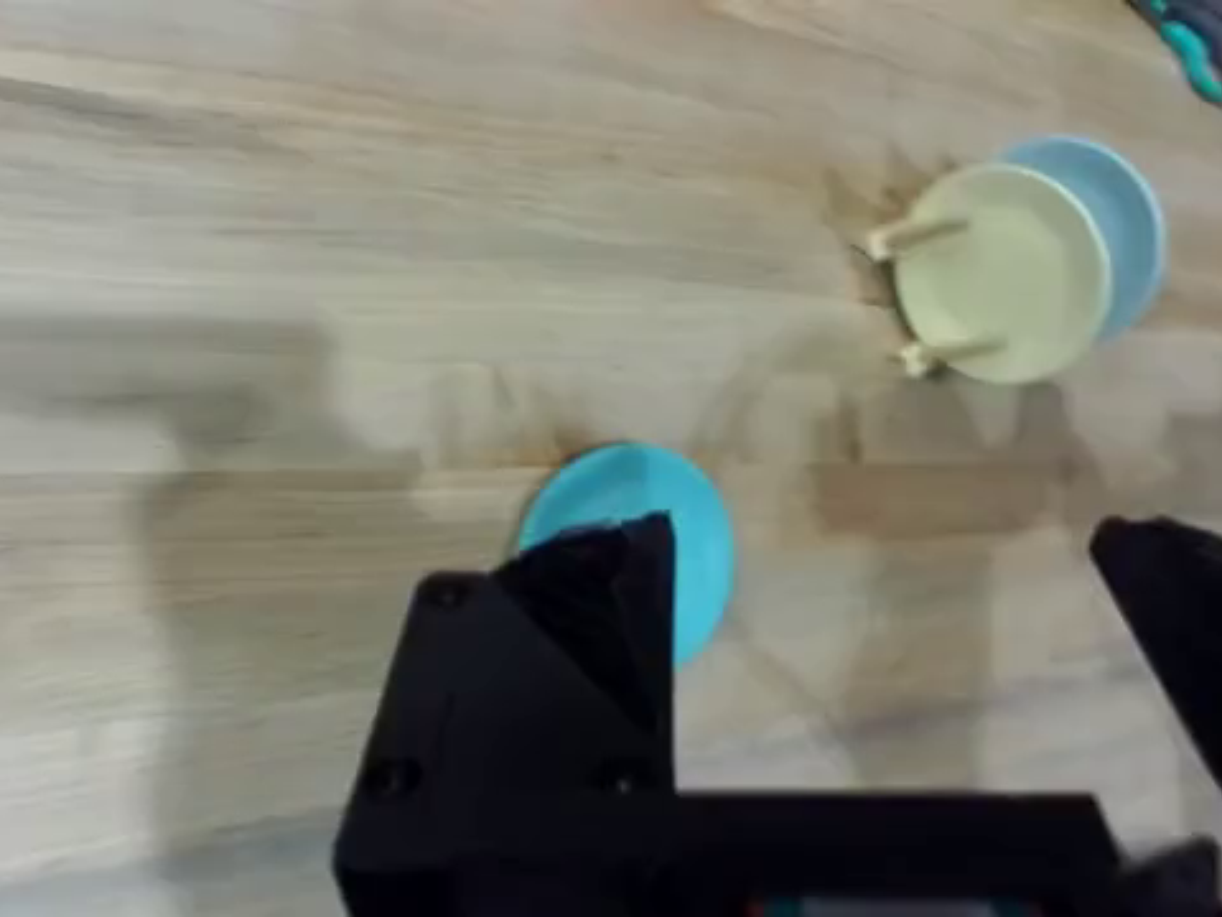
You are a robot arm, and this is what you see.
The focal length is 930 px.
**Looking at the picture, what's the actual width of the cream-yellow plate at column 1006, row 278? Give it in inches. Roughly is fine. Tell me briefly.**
The width across the cream-yellow plate at column 1006, row 278 works out to 4 in.

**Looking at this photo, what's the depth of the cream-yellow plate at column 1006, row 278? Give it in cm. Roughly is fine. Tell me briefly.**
Along the camera's viewing axis, the cream-yellow plate at column 1006, row 278 is 47 cm out.

